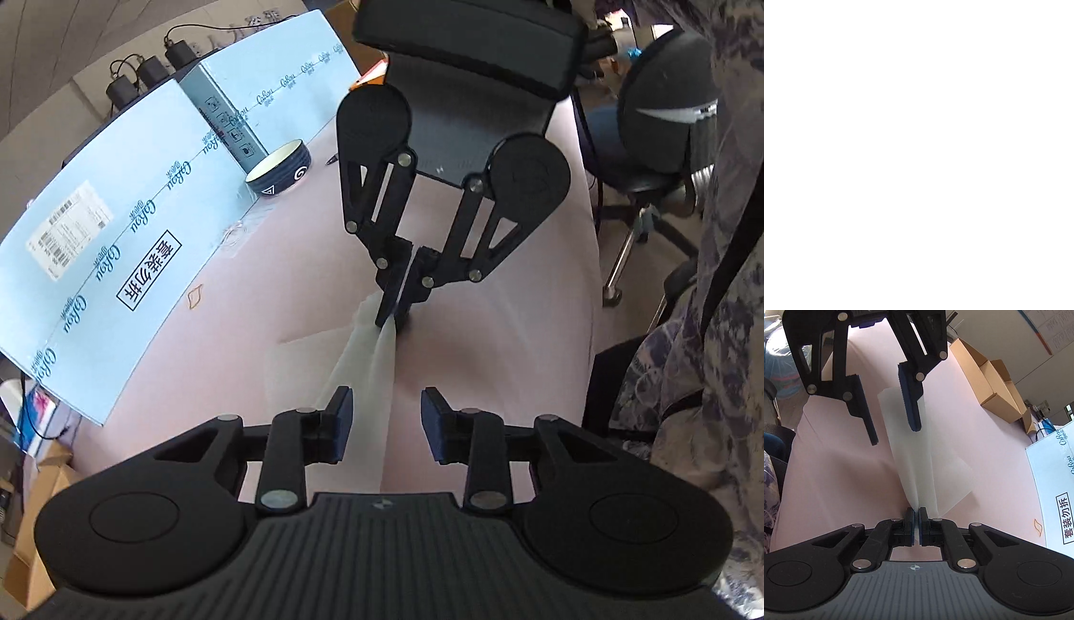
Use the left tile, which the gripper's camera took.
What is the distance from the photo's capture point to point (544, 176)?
151mm

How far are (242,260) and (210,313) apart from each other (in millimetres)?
88

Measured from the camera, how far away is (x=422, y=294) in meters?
0.213

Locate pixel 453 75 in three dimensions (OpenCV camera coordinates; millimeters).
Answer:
(32, -107, 135)

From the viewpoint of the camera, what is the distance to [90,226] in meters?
0.356

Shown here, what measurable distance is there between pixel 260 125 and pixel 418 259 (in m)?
0.553

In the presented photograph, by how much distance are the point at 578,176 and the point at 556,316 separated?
0.155 m

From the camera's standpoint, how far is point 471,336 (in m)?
0.208

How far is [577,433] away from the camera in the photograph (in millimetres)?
83

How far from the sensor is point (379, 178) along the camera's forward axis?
0.183 m

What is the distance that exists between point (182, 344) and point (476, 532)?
42.5 cm

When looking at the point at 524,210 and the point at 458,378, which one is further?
the point at 458,378

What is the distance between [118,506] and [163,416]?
1.087ft

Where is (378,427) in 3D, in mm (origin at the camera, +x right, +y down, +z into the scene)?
(-3, 65, 192)

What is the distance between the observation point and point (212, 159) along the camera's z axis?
1.653 ft

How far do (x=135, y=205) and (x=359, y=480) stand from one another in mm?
482

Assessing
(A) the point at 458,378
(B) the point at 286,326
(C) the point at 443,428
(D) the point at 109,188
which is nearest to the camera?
(C) the point at 443,428

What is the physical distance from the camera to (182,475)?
6.0cm

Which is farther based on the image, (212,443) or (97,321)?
(97,321)

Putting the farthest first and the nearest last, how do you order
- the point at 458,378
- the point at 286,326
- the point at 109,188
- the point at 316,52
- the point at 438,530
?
the point at 316,52 > the point at 109,188 > the point at 286,326 > the point at 458,378 > the point at 438,530

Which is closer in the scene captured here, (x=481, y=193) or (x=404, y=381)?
(x=481, y=193)

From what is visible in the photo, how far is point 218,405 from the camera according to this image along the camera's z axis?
0.279m

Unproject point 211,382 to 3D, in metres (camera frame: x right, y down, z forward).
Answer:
(-0.162, 0.068, 0.305)
